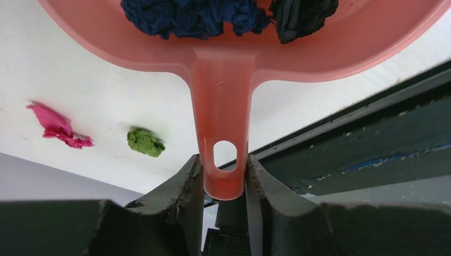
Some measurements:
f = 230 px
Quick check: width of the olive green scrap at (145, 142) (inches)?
1.1

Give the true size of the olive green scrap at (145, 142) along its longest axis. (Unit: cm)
4.5

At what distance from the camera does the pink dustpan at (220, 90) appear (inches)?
4.1

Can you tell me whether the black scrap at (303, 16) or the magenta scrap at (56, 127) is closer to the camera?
black scrap

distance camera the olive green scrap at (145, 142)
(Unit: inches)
9.9

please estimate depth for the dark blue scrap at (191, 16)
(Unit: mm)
90

